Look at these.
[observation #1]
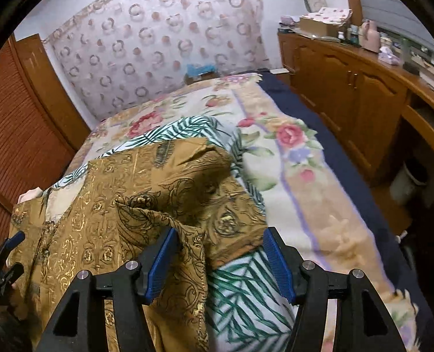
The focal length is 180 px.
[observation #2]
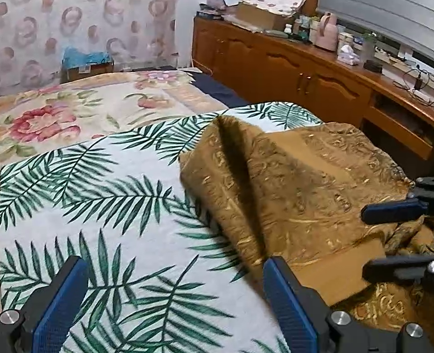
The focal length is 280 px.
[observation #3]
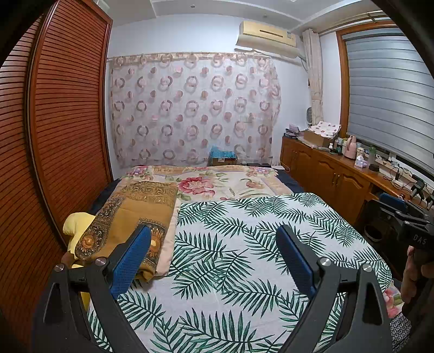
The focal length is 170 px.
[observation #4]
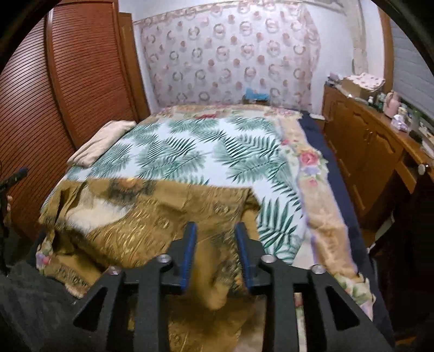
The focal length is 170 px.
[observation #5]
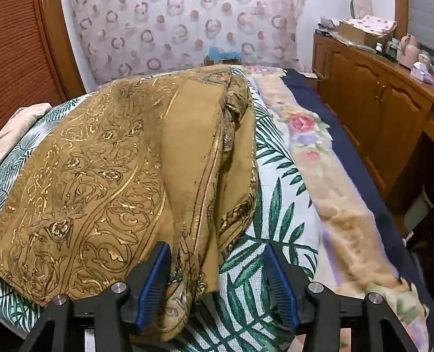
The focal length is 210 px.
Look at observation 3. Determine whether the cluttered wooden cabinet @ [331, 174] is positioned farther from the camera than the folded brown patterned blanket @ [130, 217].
yes
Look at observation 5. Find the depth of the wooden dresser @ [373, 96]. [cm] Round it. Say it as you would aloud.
ninety-six centimetres
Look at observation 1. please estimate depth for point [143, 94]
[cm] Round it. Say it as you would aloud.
one hundred seventy-five centimetres
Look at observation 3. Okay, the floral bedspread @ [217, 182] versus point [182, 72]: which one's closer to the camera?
the floral bedspread @ [217, 182]
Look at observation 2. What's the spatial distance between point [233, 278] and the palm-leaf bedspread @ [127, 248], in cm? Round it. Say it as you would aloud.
nine centimetres
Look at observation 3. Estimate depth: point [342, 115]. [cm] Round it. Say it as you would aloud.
one hundred forty-four centimetres
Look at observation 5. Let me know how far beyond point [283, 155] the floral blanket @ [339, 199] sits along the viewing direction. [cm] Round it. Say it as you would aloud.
twenty-eight centimetres
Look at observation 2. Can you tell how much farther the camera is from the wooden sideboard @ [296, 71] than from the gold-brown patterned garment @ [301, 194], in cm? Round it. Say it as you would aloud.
one hundred twenty-two centimetres
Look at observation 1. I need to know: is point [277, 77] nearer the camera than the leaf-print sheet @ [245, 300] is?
no
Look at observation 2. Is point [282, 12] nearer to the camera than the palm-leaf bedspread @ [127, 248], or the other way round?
the palm-leaf bedspread @ [127, 248]
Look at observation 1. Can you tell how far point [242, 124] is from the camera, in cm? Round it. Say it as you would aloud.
seventy-one centimetres
